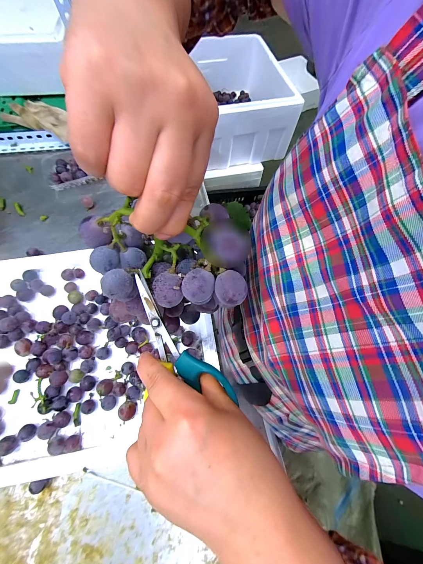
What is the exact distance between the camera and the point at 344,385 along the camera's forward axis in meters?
0.158

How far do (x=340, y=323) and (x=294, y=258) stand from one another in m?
0.065

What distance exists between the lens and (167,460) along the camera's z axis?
0.421 feet

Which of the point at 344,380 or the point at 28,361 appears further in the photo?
the point at 28,361

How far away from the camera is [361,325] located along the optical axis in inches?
6.34

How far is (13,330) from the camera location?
41.1 centimetres

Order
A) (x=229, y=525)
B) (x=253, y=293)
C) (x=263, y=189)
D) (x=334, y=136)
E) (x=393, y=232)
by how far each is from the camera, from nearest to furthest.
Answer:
(x=229, y=525) < (x=393, y=232) < (x=334, y=136) < (x=253, y=293) < (x=263, y=189)

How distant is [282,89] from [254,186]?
434 millimetres

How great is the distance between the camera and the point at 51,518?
338 mm

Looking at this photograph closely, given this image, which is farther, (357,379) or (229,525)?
(357,379)

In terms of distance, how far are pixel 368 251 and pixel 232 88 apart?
105.6 cm

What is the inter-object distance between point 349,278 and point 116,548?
47.9 cm

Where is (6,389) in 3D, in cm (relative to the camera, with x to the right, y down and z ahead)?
(-34.9, 18.2, 38.9)

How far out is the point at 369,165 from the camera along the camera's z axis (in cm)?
15.4

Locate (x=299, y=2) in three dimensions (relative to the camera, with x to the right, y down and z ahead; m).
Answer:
(0.071, -0.225, 0.185)

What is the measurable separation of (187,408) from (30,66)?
0.882 metres

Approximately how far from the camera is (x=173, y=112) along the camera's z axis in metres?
0.110

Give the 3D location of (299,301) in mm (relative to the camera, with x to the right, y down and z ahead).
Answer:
(74, 17, 193)

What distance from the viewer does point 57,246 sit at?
1.730 ft

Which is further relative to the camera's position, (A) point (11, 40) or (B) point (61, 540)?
(A) point (11, 40)

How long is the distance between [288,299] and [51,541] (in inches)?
18.91

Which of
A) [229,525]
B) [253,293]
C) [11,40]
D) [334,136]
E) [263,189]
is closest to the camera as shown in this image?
[229,525]

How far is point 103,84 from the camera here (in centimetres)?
9.9
